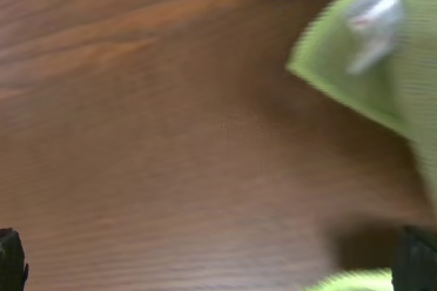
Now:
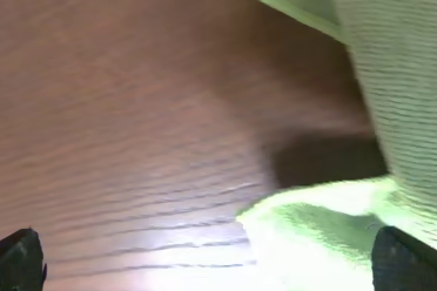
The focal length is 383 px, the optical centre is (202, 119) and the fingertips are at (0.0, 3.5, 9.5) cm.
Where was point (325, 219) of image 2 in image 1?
out of view
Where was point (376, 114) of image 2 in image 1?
out of view
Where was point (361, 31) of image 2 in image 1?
[426, 129]
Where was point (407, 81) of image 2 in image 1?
out of view
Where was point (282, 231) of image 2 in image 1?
out of view
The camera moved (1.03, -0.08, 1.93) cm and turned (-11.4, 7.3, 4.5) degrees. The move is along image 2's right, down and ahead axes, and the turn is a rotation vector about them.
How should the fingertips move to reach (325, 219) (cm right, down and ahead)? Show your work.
In image 1: out of view, so can't triangulate
Depth ≈ 13.7 cm
Right of the camera = (x - centre x) × depth / focal length = (325 - 202) × 13.7 / 383 = 4.4 cm
Down from the camera = (y - centre y) × depth / focal length = (219 - 119) × 13.7 / 383 = 3.6 cm
Offset = (right, down, depth) - fingertips = (4.4, 3.6, 13.7) - (0.0, 3.5, 9.5) = (4.4, 0.1, 4.2) cm
Is that point where the fingertips would close? no
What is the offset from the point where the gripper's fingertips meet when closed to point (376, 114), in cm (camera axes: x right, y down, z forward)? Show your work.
In image 1: out of view, so can't triangulate
Depth ≈ 12.5 cm
Right of the camera = (x - centre x) × depth / focal length = (376 - 202) × 12.5 / 383 = 5.7 cm
Down from the camera = (y - centre y) × depth / focal length = (114 - 119) × 12.5 / 383 = -0.2 cm
Offset = (right, down, depth) - fingertips = (5.7, -0.2, 12.5) - (0.0, 3.5, 9.5) = (5.7, -3.7, 3.0) cm
Is that point where the fingertips would close? no
